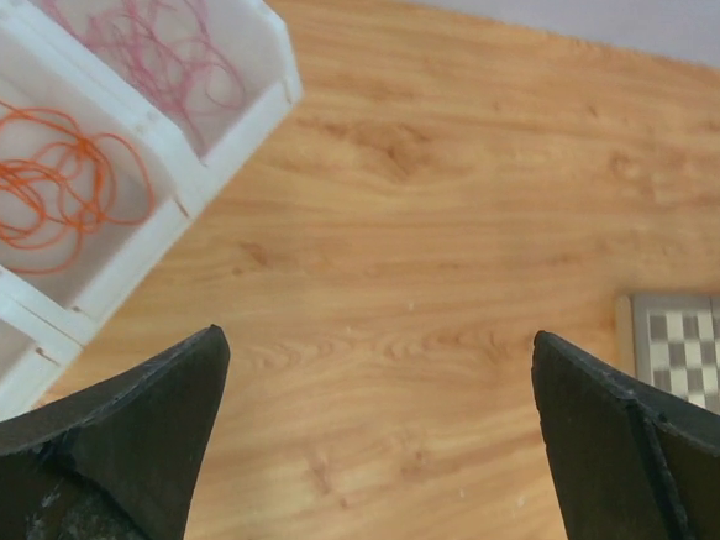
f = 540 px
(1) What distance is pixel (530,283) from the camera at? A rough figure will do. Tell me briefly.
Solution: Depth: 54 cm.
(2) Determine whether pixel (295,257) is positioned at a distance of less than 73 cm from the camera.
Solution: Yes.
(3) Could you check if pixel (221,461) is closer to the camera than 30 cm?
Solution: No.
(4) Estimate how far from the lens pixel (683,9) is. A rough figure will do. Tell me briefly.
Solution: 58 cm.
